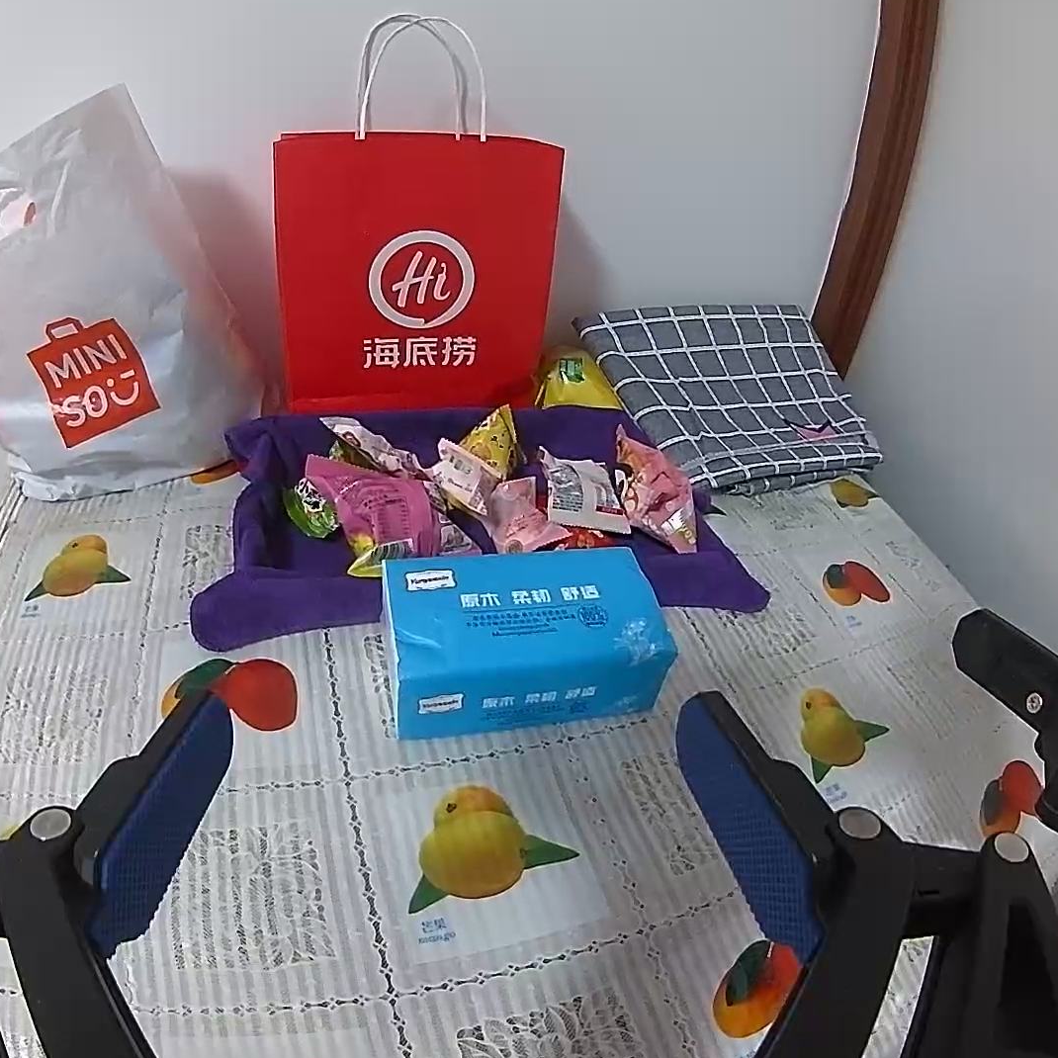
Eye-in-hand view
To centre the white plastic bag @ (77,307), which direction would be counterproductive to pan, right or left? right
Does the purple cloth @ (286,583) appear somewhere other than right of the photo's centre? yes
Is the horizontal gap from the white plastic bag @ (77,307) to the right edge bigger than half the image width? yes
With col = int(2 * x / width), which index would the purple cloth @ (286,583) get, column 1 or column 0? column 0
